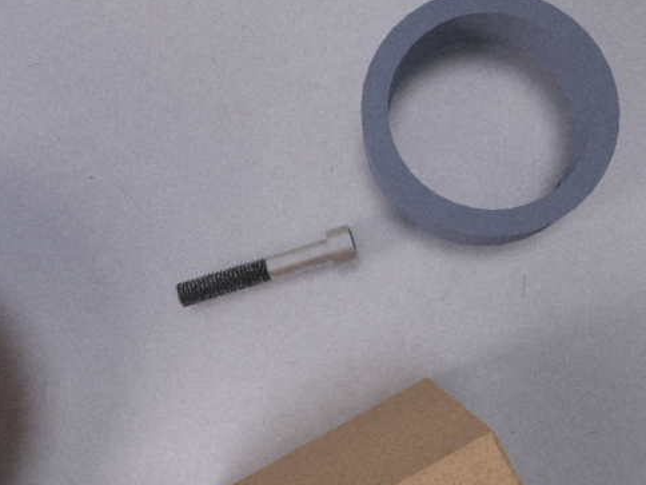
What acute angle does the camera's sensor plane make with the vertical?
80 deg
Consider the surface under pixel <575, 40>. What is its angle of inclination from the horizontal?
0 deg
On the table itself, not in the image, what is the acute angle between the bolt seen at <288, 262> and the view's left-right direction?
16 deg
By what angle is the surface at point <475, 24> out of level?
90 deg
